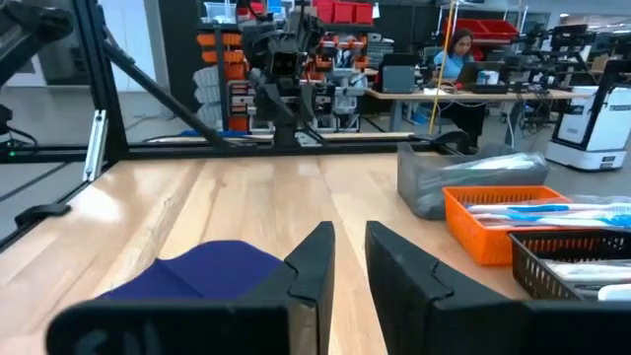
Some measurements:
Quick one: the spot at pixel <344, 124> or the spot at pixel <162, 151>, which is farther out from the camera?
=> The spot at pixel <344, 124>
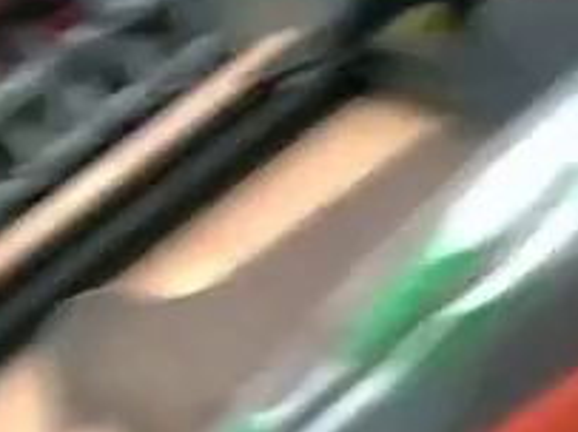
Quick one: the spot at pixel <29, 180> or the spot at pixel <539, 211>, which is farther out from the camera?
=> The spot at pixel <29, 180>
